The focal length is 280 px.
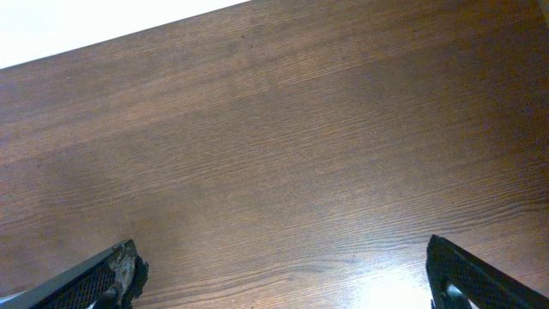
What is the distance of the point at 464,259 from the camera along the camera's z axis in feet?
0.252

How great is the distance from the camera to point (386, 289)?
0.387 metres

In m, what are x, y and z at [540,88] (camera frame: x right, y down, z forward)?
(0.396, -0.095, 0.407)

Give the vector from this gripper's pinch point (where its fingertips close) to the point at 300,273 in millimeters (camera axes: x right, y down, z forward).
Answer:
(41, 135, 298)

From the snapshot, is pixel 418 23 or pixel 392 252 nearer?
pixel 392 252

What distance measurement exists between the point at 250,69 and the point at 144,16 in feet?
0.605

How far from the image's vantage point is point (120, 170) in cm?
41.5

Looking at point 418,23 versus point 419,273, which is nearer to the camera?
point 419,273

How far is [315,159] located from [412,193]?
147 millimetres

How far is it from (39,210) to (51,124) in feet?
0.433

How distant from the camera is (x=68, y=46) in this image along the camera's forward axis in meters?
0.435

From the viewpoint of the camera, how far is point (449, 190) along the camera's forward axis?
39.7 cm

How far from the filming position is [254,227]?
0.401 m

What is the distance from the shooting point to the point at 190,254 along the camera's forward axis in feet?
1.312

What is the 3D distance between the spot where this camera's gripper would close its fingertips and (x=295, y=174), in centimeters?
31.3

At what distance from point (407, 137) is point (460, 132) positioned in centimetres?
7.7

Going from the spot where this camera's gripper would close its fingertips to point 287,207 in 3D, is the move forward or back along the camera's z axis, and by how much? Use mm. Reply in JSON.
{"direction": "forward", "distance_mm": 307}

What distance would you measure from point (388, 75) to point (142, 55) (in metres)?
0.378

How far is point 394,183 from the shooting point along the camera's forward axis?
0.401 metres

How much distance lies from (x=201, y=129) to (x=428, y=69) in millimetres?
353

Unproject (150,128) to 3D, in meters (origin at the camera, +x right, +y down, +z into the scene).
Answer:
(-0.184, -0.038, 0.420)

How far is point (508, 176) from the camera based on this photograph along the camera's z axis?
1.301 feet

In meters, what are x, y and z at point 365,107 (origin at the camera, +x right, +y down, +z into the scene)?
(0.139, -0.068, 0.413)

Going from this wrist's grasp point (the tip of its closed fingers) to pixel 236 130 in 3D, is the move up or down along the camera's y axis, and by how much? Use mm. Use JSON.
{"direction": "up", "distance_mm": 69}
